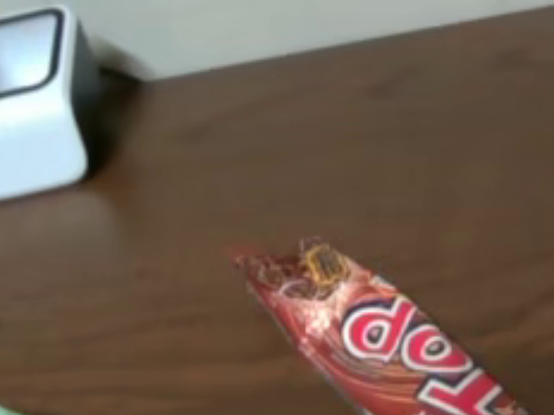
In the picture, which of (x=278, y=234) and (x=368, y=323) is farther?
(x=278, y=234)

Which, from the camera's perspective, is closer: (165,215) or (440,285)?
(440,285)

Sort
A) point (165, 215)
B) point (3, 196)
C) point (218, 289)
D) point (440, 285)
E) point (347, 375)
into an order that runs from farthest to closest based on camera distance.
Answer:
point (3, 196)
point (165, 215)
point (218, 289)
point (440, 285)
point (347, 375)

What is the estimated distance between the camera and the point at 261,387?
1.094 ft

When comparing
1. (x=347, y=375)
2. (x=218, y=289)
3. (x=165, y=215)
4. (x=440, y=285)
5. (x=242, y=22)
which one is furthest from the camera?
(x=242, y=22)

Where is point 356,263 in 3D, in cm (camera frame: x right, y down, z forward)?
(4.0, 2.7, 38.1)

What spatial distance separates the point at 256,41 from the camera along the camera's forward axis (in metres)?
0.593

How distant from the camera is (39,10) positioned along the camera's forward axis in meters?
0.541

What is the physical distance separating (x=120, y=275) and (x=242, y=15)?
24.7 cm

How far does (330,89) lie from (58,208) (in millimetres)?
194

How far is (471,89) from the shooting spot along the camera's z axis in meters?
0.486

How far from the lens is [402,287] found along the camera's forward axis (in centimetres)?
35.8

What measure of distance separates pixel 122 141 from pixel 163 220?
113 mm

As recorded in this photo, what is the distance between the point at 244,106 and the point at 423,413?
0.311 metres

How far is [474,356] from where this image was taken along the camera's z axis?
1.033ft

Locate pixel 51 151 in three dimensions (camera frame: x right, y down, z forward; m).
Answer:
(-0.138, -0.036, 0.495)

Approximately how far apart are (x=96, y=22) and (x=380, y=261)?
0.332m

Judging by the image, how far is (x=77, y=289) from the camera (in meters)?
0.422

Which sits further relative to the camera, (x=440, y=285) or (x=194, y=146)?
(x=194, y=146)

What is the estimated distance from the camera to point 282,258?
38.7 cm

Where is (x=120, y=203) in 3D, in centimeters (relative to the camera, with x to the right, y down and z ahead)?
(-9.3, -0.3, 48.1)

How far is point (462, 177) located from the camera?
1.354 feet

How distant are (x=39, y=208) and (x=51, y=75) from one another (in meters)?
0.084
